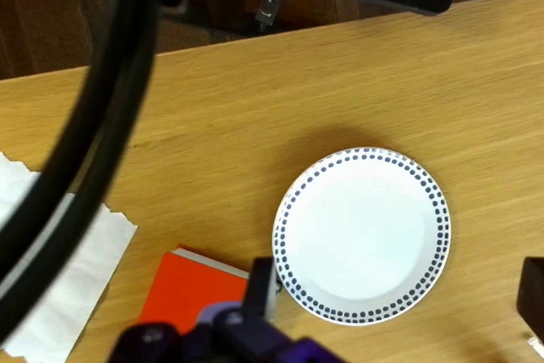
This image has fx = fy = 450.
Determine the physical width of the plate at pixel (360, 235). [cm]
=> Approximately 26.3 centimetres.
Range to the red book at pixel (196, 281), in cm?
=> Approximately 60.0 centimetres.
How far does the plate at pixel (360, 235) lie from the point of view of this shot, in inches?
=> Approximately 26.2 inches.
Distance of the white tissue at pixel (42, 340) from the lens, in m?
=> Approximately 0.623 metres.
